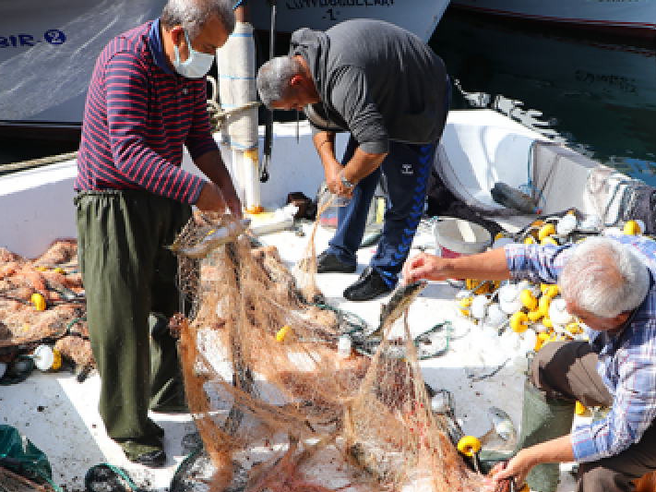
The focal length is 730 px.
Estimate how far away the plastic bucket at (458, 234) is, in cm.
497.3
